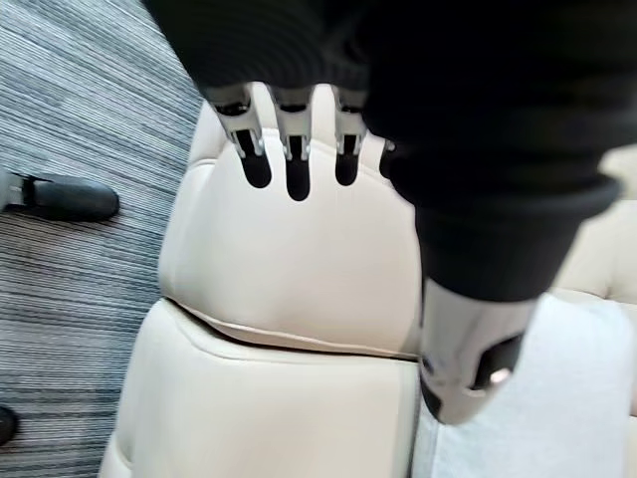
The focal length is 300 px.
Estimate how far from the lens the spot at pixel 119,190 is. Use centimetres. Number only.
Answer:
53.0
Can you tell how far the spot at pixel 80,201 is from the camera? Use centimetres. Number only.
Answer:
48.7
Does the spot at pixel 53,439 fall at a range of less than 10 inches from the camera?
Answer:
No.
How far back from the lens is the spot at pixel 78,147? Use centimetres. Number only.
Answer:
49.4
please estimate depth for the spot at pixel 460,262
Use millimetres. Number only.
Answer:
65
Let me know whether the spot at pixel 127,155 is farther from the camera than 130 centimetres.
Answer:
No.
